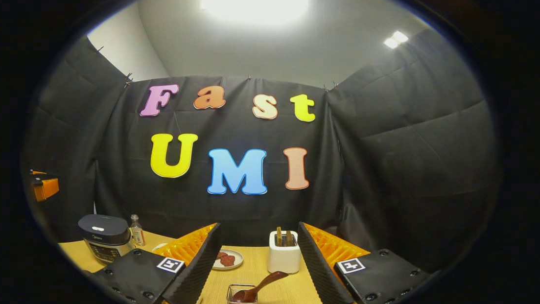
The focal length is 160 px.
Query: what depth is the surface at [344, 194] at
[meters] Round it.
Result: ~0.94 m
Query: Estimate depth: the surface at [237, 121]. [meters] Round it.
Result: ~1.04 m
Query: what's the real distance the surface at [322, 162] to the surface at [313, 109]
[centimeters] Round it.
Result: ~51 cm
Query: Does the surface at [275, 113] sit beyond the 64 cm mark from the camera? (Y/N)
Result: Y
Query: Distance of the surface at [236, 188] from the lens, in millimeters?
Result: ~903 mm
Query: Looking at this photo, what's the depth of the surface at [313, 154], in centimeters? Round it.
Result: ~109 cm
